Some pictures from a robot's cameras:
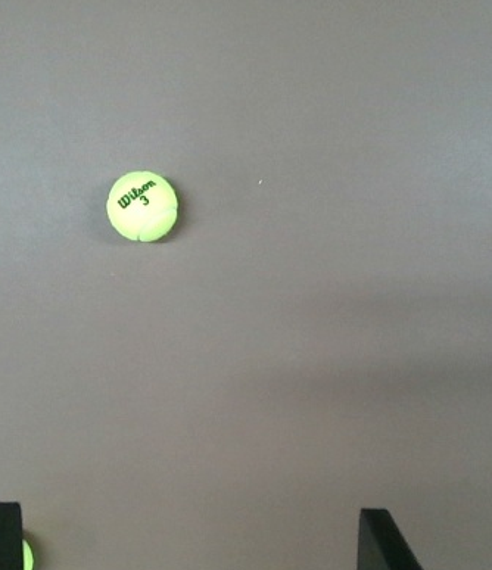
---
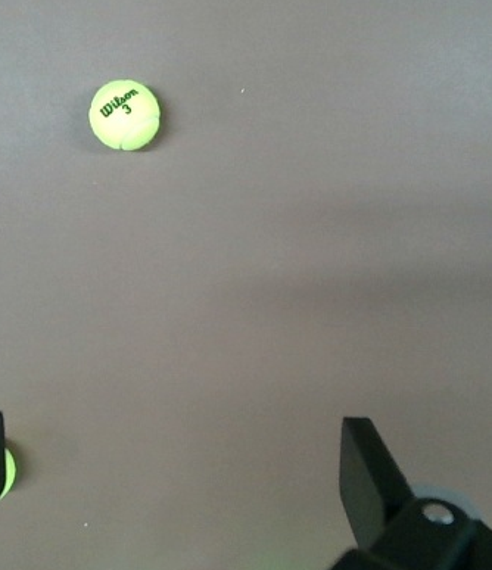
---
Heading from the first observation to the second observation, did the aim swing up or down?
down
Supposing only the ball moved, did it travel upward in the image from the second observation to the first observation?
no
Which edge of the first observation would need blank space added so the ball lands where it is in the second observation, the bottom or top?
bottom
